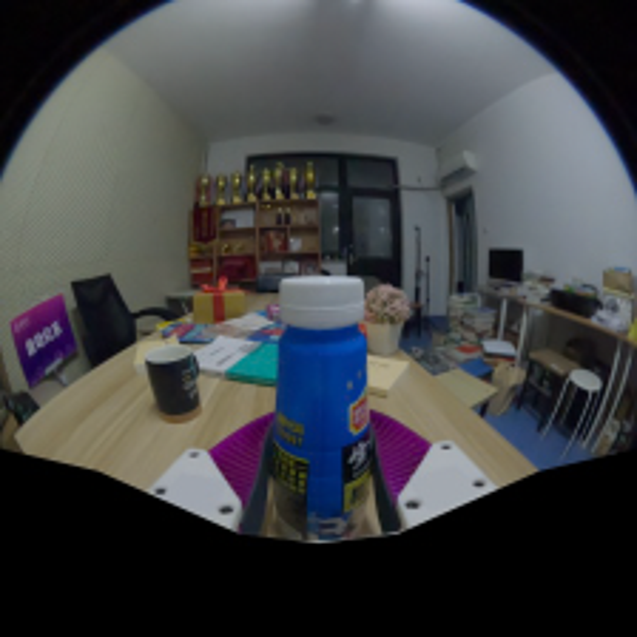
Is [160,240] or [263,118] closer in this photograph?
[160,240]

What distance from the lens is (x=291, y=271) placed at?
335.1cm

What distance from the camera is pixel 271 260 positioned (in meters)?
3.36

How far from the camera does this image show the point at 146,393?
36.8cm

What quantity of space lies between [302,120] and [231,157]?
48.13 inches

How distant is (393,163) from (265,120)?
2.09 m

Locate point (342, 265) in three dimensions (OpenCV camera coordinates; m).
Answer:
(0.331, -0.751, 3.585)

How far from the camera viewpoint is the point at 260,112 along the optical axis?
237.1 centimetres

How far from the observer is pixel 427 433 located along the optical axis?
0.938 feet

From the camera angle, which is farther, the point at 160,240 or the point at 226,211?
the point at 226,211

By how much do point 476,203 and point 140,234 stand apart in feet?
13.00

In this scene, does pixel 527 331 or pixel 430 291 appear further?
pixel 430 291

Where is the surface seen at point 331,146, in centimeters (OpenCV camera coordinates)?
(17.2, -262.0, 315.5)

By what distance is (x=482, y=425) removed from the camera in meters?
0.28

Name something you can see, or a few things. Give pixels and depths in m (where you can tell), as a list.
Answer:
- purple sign [41,339]
- monitor [507,265]: 2.078 m
- dark doorway [362,217]: 3.483 m
- blue bottle [319,408]: 0.093 m
- light wooden table [129,422]: 0.268 m
- dark office chair [103,314]

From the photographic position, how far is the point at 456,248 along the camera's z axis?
11.760 feet

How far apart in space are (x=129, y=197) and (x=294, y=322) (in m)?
2.50

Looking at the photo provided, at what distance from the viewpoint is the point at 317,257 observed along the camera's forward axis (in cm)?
339.1
